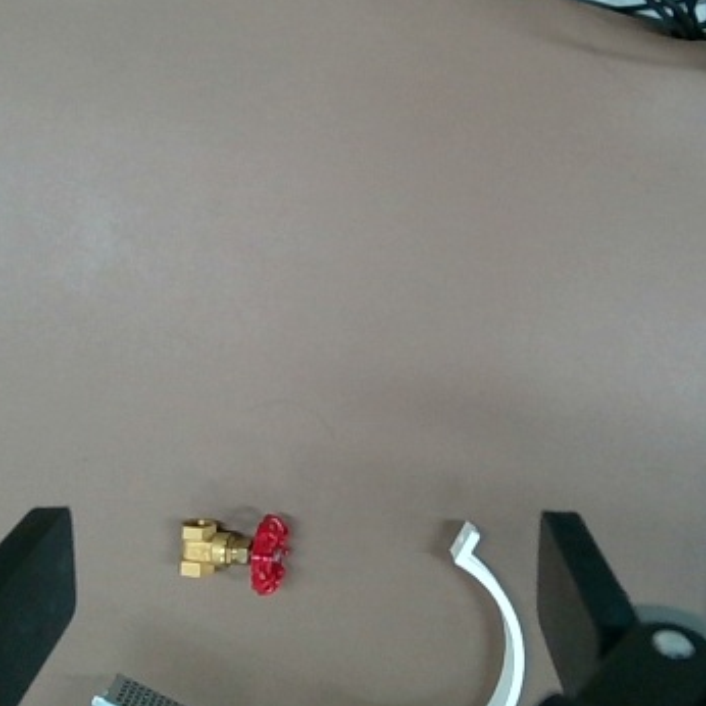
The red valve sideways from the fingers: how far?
1.9 inches left
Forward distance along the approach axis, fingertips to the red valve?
~13.8 inches
